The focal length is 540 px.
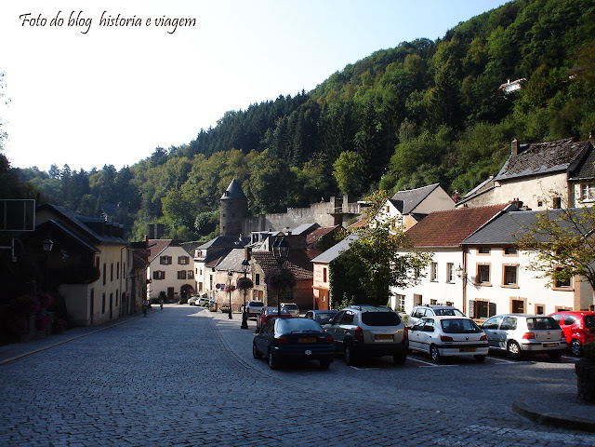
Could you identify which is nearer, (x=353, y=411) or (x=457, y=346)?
(x=353, y=411)

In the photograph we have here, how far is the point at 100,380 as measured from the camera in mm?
12234

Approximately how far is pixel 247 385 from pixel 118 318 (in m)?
32.4

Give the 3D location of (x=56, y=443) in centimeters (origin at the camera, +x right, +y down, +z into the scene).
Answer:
(-305, 278, 687)

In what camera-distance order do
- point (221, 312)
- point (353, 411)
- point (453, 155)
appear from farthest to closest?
point (453, 155)
point (221, 312)
point (353, 411)

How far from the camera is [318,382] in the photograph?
1275cm

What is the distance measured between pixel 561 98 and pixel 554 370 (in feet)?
212

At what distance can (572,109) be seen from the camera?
6391 centimetres

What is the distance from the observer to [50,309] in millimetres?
26516

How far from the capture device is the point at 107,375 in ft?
42.5

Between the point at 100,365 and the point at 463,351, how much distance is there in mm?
10280

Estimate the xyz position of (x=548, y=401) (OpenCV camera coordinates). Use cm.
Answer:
(416, 295, 898)

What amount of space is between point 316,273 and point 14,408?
128 feet

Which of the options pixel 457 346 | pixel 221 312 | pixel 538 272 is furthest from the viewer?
pixel 221 312

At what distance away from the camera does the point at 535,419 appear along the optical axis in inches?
320

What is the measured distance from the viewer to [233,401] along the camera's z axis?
384 inches

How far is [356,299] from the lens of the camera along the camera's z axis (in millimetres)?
41594

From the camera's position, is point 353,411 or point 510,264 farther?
point 510,264

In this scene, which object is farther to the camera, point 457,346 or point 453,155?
point 453,155

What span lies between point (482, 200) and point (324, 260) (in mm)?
20519

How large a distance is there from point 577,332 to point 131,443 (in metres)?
16.0

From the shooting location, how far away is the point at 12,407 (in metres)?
9.02

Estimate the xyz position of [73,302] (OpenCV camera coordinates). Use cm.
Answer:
(-1252, 440, 3039)
